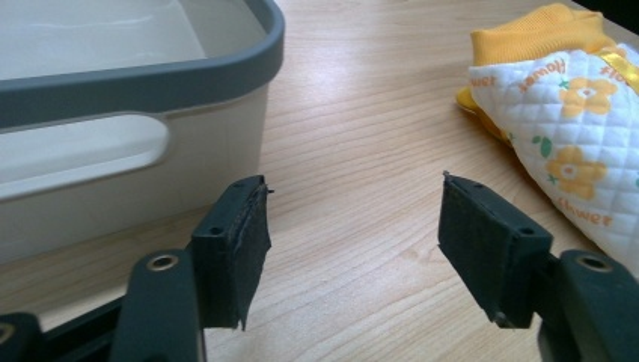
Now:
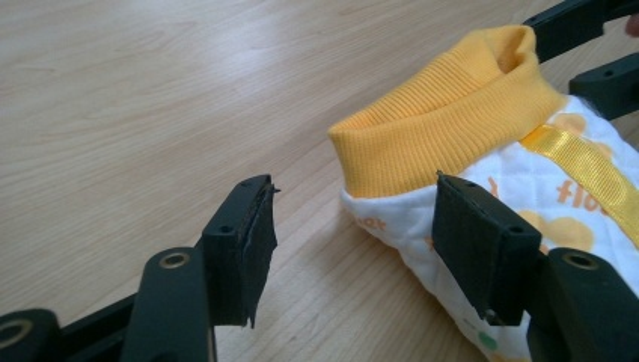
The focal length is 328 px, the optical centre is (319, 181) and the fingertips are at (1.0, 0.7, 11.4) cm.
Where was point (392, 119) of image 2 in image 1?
[510, 31]
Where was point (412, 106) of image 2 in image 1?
[519, 26]
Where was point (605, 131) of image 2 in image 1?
[638, 58]
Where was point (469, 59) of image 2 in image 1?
[558, 11]
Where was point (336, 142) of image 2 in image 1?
[475, 36]
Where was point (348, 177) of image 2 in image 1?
[477, 56]
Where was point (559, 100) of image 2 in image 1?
[611, 39]
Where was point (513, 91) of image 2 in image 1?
[582, 26]
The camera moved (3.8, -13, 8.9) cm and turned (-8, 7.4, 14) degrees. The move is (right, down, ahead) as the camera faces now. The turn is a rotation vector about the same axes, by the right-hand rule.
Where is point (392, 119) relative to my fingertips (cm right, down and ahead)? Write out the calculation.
In image 1: (510, 31)
Lens distortion: small
With the camera's turn undone = (510, 31) rotated by (8, -7.4, -14) degrees = (423, -56)
Disparity in y = -56 - 119 = -175 px
Pixels from centre = -56 - 181 = -237 px
Depth = (focal length × move down - pixels from centre × move ahead) / disparity = (328 × (-13) - (-237) × 8.9) / (-175) = (-4264 - (-2109.3)) / (-175) = -2154.7 / (-175) = 12.3 cm
Right of the camera = (x - centre x) × depth / focal length = (392 - 319) × 12.3 / 328 = 2.7 cm
Down from the camera = (y - centre y) × depth / focal length = (119 - 181) × 12.3 / 328 = -2.3 cm
Offset = (right, down, depth) - fingertips = (2.7, -2.3, 12.3) - (1.0, 0.7, 11.4) = (1.7, -3.0, 0.9) cm
Would the fingertips close on that exact spot? no
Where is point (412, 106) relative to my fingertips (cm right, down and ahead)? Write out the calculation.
In image 1: (519, 26)
Lens distortion: small
With the camera's turn undone = (519, 26) rotated by (8, -7.4, -14) degrees = (431, -63)
Disparity in y = -63 - 106 = -169 px
Pixels from centre = -63 - 181 = -244 px
Depth = (focal length × move down - pixels from centre × move ahead) / disparity = (328 × (-13) - (-244) × 8.9) / (-169) = (-4264 - (-2171.6)) / (-169) = -2092.4 / (-169) = 12.4 cm
Right of the camera = (x - centre x) × depth / focal length = (412 - 319) × 12.4 / 328 = 3.5 cm
Down from the camera = (y - centre y) × depth / focal length = (106 - 181) × 12.4 / 328 = -2.8 cm
Offset = (right, down, depth) - fingertips = (3.5, -2.8, 12.4) - (1.0, 0.7, 11.4) = (2.5, -3.5, 1.0) cm
Would the fingertips close on that exact spot? no
